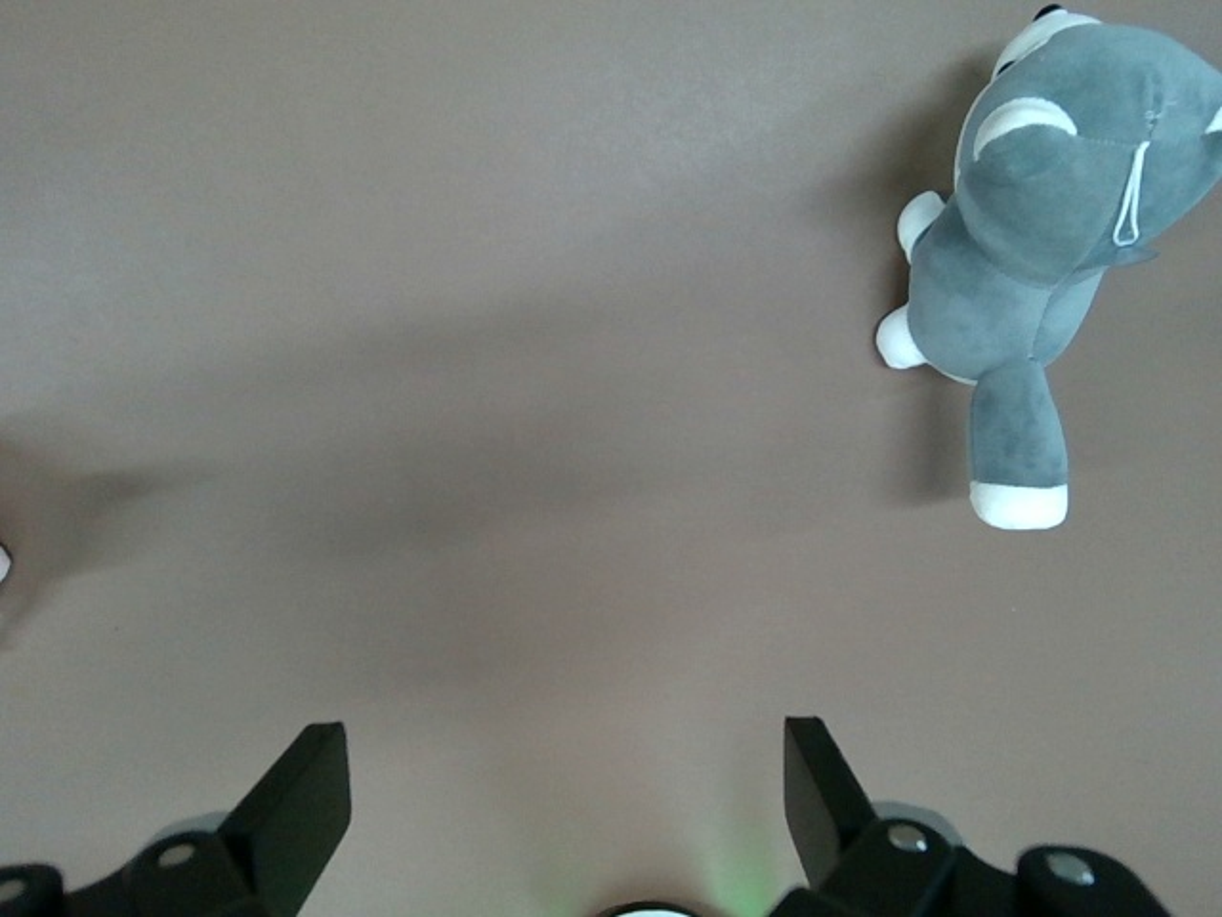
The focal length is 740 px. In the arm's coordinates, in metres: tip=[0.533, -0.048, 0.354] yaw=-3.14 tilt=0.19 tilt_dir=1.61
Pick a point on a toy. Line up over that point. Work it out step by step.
Toy: pixel (1093, 134)
Where the gripper would land: (589, 389)
Gap right in the image ~ 0.228 m
Gap up in the image ~ 0.144 m
Image right, in the arm's axes = (cos(yaw), sin(yaw)) = (cos(-3.14), sin(-3.14)) = (-1.000, -0.002)
Image up, in the arm's axes = (-sin(yaw), cos(yaw)) = (0.002, -1.000)
Move = gap right * image right + gap up * image up = 0.228 * (-1.000, -0.002) + 0.144 * (0.002, -1.000) = (-0.228, -0.144) m
Target = tip + move = (0.533, -0.048) + (-0.228, -0.144) = (0.305, -0.192) m
Length of the move = sqrt((-0.228)**2 + (-0.144)**2) = 0.270 m
Lined up before moving (within 0.02 m)? 0.270 >= 0.02, so no
